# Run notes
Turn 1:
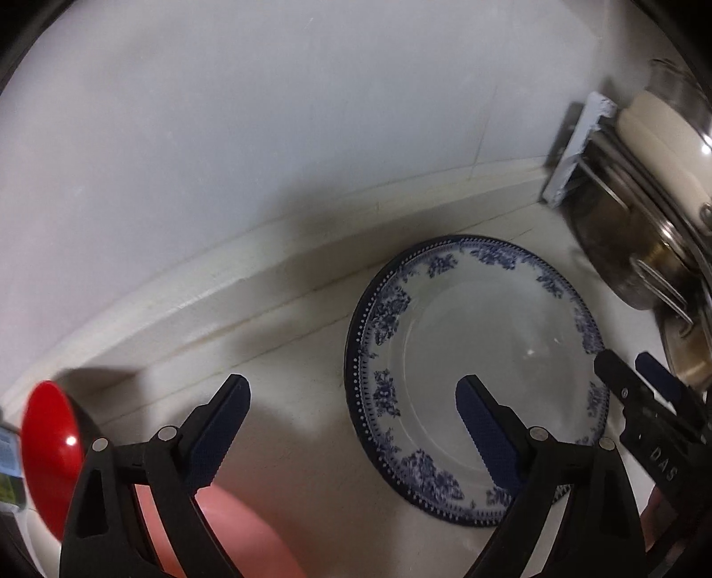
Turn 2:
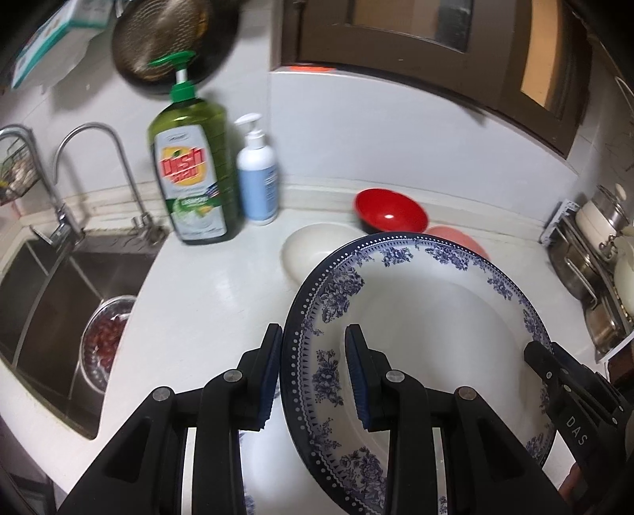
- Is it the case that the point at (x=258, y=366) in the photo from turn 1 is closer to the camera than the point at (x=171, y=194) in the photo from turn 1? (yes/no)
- no
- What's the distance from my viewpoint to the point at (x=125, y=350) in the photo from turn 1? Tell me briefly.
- About 140 mm.
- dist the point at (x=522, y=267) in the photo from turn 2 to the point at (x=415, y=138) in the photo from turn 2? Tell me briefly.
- approx 365 mm
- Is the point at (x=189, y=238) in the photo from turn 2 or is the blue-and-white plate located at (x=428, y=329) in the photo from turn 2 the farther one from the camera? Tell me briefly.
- It would be the point at (x=189, y=238) in the photo from turn 2.
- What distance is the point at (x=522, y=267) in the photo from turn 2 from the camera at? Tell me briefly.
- Somewhere near 391 mm.
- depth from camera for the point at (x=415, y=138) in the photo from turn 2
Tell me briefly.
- Somewhere near 336 mm.
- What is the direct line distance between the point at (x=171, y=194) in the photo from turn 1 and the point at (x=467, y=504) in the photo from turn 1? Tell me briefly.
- 228 mm
